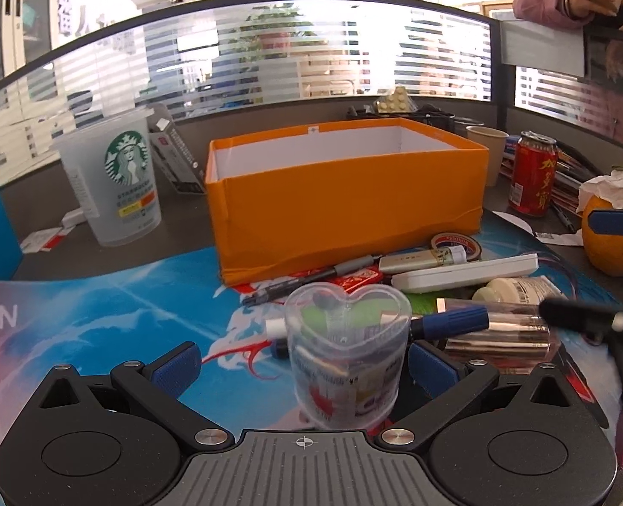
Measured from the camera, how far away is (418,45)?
520 millimetres

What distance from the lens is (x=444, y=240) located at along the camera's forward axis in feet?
1.036

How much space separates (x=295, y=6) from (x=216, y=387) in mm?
581

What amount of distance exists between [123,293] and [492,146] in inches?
21.58

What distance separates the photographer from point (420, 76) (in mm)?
556

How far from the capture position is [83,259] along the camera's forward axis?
0.366 metres

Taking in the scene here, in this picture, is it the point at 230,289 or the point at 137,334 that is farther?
the point at 230,289

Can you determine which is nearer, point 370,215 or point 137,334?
point 137,334

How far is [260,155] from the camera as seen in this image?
1.366 feet

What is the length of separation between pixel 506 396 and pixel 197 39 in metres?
0.595

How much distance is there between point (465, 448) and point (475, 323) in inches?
4.69

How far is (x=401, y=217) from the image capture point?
29.6cm

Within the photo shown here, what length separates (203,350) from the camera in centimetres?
22.4

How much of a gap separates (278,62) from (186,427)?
0.572m

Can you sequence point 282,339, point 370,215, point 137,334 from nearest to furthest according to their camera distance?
point 282,339, point 137,334, point 370,215

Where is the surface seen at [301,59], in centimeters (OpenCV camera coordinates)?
(-1.7, -34.8, 49.5)

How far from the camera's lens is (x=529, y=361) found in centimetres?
15.8

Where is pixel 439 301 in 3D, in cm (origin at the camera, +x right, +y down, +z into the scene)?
(8.5, 3.2, 19.7)

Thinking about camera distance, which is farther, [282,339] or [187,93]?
[187,93]

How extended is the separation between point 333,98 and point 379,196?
0.351 metres

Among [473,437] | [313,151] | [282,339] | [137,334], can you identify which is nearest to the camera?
[473,437]

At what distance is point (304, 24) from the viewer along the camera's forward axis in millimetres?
461

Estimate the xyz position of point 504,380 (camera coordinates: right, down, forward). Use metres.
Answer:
(0.059, 0.038, 0.078)
